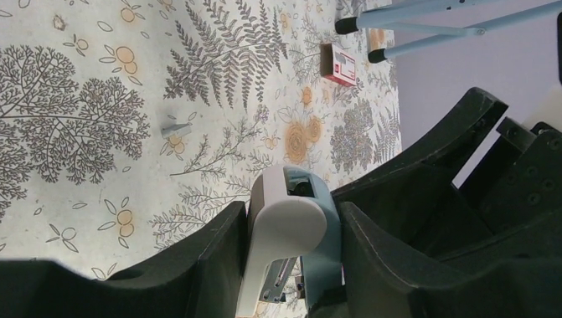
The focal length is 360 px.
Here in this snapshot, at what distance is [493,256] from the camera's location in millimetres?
127

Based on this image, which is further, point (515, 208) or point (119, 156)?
point (119, 156)

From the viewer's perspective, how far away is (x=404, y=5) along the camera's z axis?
1.397 feet

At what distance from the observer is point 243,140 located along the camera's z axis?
0.305 metres

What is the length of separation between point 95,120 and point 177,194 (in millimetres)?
72

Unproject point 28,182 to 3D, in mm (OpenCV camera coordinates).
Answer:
(-120, 11, 177)

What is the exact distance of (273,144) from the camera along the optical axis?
341 mm

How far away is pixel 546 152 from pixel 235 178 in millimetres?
213

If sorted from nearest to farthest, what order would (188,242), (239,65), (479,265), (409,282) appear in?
(409,282) → (188,242) → (479,265) → (239,65)

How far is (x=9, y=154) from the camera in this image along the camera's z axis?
17.0cm

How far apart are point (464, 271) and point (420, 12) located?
0.358m

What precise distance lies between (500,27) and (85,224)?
0.483 meters

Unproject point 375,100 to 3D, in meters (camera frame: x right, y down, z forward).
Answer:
(0.151, -0.094, 0.567)

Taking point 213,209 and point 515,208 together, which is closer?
point 515,208

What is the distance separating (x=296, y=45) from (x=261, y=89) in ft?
0.258

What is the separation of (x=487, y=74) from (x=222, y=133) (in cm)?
56.0

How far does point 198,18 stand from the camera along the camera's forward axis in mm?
263

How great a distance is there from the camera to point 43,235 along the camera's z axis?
0.182 m

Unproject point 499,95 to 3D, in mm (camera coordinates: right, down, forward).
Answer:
(398, -115, 631)

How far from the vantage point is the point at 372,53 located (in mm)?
536

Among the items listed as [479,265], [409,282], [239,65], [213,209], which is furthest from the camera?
[239,65]

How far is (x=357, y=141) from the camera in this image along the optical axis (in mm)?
508

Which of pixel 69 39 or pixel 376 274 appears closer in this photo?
pixel 376 274
